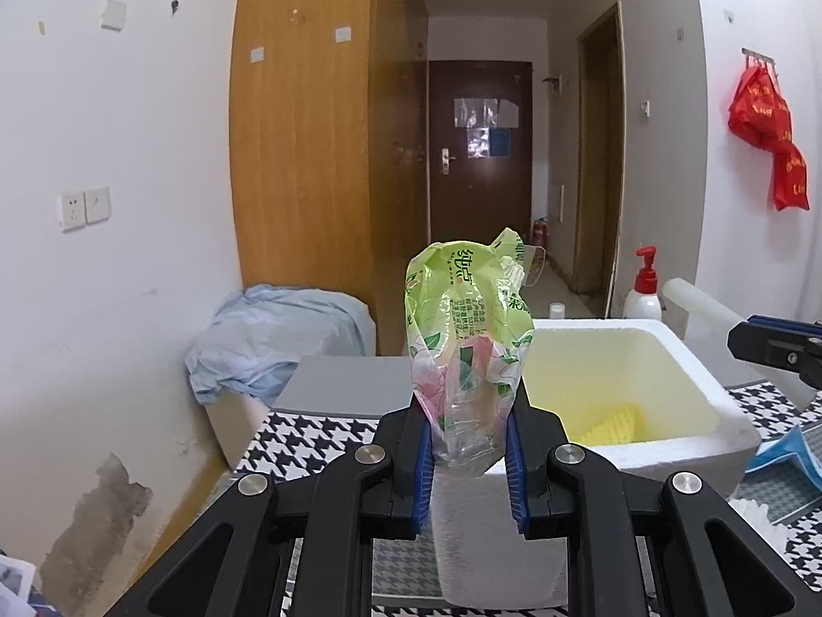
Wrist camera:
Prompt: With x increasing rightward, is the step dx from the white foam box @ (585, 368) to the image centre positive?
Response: no

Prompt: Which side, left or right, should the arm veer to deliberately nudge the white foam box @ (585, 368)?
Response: right

